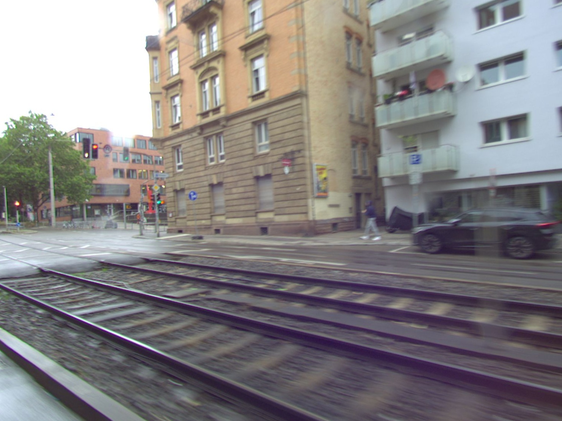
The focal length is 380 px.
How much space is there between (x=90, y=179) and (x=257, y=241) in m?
52.4

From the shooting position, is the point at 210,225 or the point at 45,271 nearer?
the point at 45,271

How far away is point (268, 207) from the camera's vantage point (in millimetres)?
23186

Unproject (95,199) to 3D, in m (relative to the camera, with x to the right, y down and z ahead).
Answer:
(-36.69, -2.21, 73.21)

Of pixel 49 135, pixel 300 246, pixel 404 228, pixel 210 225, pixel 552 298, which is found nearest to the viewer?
pixel 552 298

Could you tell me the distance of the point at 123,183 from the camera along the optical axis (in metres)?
77.9

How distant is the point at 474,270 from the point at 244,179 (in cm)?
1616

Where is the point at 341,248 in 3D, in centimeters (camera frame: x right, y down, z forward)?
(273, 165, 1730)

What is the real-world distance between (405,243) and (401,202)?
5341 mm

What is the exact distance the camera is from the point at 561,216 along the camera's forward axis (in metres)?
17.8

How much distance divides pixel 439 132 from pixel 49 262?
61.1ft

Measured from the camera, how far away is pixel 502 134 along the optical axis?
61.1ft

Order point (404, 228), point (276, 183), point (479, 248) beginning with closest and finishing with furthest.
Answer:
point (479, 248) < point (404, 228) < point (276, 183)

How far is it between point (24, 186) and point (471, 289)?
6236 cm

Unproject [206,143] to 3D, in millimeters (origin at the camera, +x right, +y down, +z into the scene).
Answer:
(-5348, -4689, 26832)

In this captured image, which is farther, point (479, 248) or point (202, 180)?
point (202, 180)

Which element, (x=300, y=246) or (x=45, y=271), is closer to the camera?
(x=45, y=271)

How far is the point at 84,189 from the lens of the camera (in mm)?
58532

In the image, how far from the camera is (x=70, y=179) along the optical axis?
60.5 metres

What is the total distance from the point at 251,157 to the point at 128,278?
14320 mm

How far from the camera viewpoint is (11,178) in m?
51.6

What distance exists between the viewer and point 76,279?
1031cm

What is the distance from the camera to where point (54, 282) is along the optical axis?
32.3 feet
